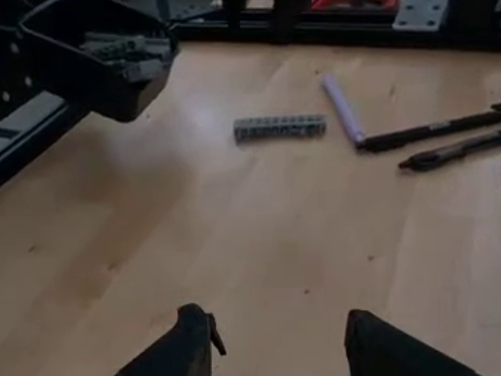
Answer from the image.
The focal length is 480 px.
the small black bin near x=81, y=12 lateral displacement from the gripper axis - 6 inches left
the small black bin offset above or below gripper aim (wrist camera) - 4 inches up
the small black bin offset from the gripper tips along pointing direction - 15 inches
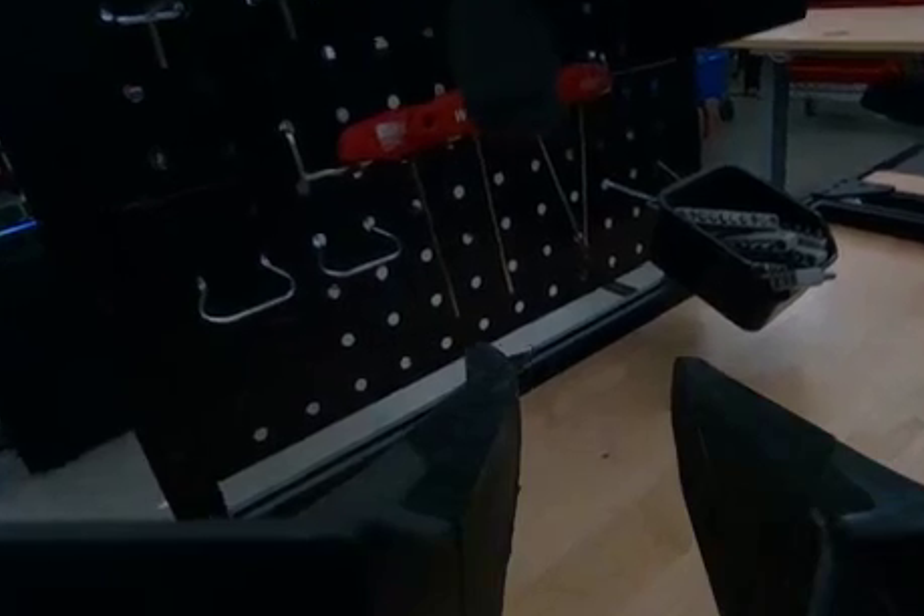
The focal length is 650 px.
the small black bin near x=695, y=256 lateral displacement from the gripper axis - 4 inches right
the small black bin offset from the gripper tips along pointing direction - 13 inches
